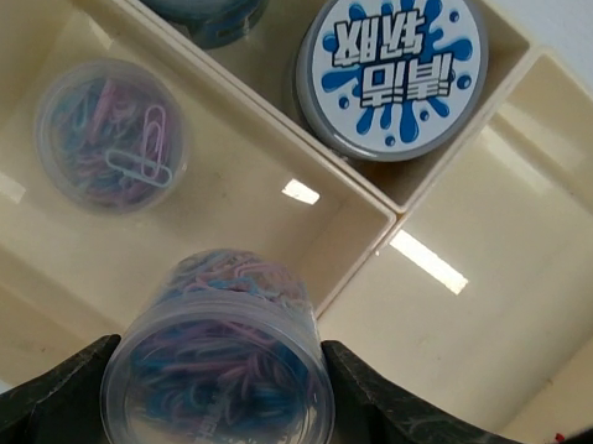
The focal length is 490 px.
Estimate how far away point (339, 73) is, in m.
0.17
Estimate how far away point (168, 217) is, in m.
0.25
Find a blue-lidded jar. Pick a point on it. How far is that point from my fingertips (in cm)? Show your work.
Where the fingertips would meet: pixel (220, 350), depth ≈ 14.9 cm
Blue-lidded jar: pixel (391, 67), depth ≈ 16.7 cm
Forward = object depth - fingertip depth = 16.7 - 14.9 = 1.8 cm
Right of the fingertips ≈ 5.9 cm
Down from the fingertips ≈ -9.6 cm
Distance = √(forward² + right² + down²) = √(1.8² + 5.9² + (-9.6)²) = 11.4 cm
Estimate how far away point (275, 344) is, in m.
0.12
